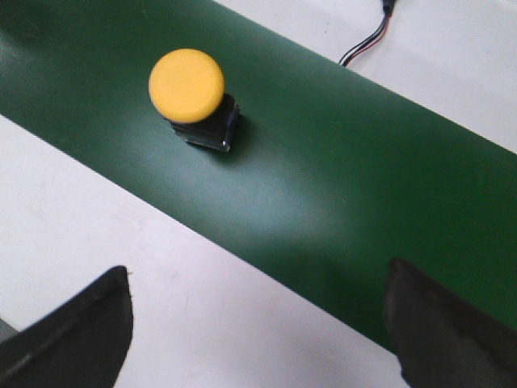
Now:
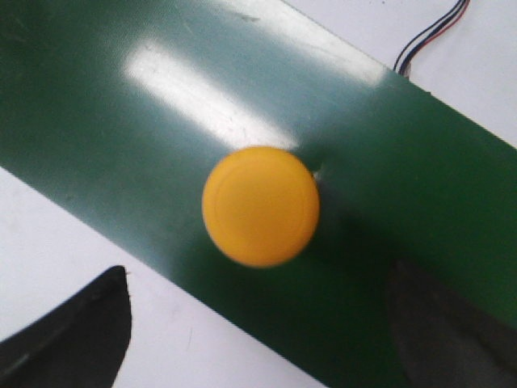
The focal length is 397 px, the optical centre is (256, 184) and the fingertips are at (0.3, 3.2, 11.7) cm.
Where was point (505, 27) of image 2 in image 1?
[417, 43]
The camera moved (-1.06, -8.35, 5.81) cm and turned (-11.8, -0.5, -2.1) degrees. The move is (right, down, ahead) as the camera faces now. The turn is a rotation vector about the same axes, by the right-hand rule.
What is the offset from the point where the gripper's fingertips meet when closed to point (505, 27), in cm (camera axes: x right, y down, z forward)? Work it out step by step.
Same point in image 1: (417, 43)
Lens distortion: small
Without the rotation = (417, 43) rotated by (11.8, 0.5, 2.1) degrees = (445, -52)
Parallax in y = -52 - 27 = -79 px
Pixels from centre = -52 - 184 = -236 px
Depth = (focal length · move down - pixels from centre · move ahead) / parallax = (397 · (-8.35) - (-236) · 5.81) / (-79) = (-3314.95 - (-1371.16)) / (-79) = -1943.79 / (-79) = 24.6 cm
Right of the camera = (x - centre x) · depth / focal length = (505 - 256) · 24.6 / 397 = 15.4 cm
Down from the camera = (y - centre y) · depth / focal length = (27 - 184) · 24.6 / 397 = -9.7 cm
From the fingertips = (right, down, depth) - fingertips = (15.4, -9.7, 24.6) - (0.3, 3.2, 11.7) = (15.1, -12.9, 12.9) cm
Between the fingers? no
